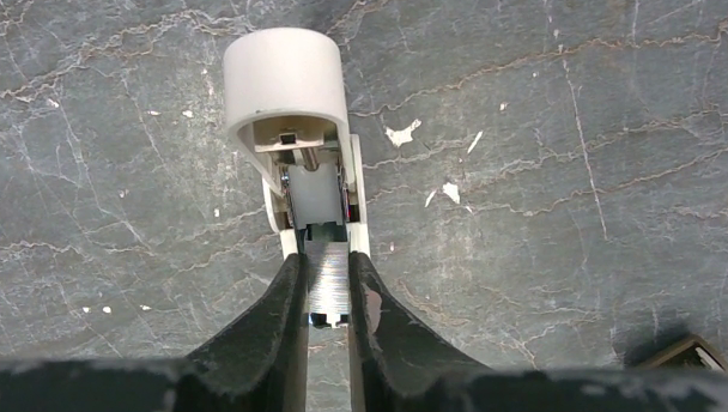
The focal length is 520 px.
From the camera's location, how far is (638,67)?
0.155 m

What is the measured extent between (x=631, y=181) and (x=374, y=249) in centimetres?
8.4

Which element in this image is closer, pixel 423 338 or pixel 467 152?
pixel 423 338

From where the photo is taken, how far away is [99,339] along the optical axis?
0.180 meters

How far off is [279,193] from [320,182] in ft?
0.038

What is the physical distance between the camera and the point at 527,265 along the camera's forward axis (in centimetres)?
17.7

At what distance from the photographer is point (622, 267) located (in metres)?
0.179

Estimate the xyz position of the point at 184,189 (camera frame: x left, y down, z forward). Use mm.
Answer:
(57, -5, 161)

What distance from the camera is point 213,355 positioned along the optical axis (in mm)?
79

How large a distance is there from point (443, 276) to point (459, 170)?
0.037 m

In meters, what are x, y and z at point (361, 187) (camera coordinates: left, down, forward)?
(0.001, -0.005, 0.143)

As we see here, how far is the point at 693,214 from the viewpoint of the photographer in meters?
0.173

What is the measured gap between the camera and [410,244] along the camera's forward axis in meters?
0.172

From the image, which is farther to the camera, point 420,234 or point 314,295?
point 420,234

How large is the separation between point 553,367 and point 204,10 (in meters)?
0.169

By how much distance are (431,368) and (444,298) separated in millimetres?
109

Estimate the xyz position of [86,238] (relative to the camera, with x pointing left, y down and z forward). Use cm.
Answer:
(9.2, 1.1, 16.6)

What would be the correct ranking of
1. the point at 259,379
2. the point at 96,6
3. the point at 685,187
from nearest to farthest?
1. the point at 259,379
2. the point at 96,6
3. the point at 685,187

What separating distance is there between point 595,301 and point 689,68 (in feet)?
0.262

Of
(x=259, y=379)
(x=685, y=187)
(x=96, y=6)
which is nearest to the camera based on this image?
(x=259, y=379)

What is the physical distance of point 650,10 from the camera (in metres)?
0.149

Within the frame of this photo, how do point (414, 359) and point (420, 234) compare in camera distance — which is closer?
point (414, 359)

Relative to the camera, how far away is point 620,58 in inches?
6.05
